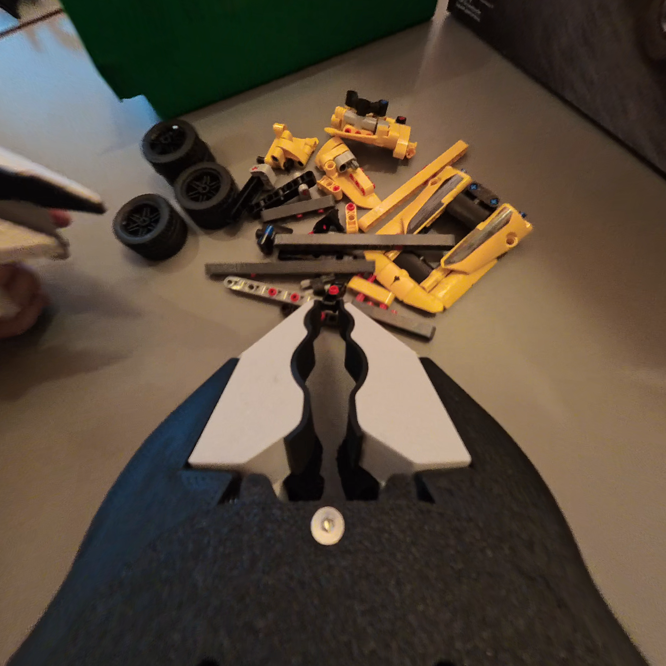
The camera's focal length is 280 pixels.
Is the point at <430, 3> less than 13 centimeters from the camera?
Answer: No
Is the point at <404, 441> less than 10 centimeters from the camera?
Answer: Yes
Is the point at <530, 183> less than 30 centimeters from the camera?
Answer: Yes
Is the point at <399, 440> less than 9 centimeters from the camera?
Answer: Yes
Is the point at <303, 72> less than 10 centimeters from the camera?
Answer: No
Is the point at <662, 114> less than 8 centimeters from the camera?
Answer: No
What's the camera depth reading for the point at <556, 590>? Use centimeters.
Answer: About 4.5 centimeters
Please determine how far apart the point at <662, 114> and the point at <303, 72> are. Use centimeters.
Answer: About 26.5 centimeters
